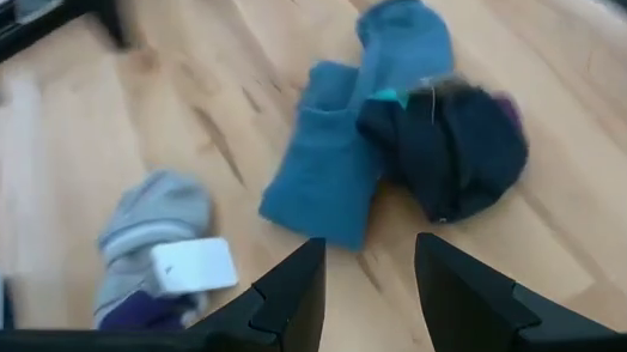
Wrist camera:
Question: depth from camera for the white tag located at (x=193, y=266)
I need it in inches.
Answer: ~10in

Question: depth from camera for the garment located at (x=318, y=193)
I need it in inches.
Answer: ~9in

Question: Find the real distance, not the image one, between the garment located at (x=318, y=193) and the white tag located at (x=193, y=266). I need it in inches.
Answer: ~4in

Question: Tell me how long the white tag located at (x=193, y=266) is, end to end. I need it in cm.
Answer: ~5cm

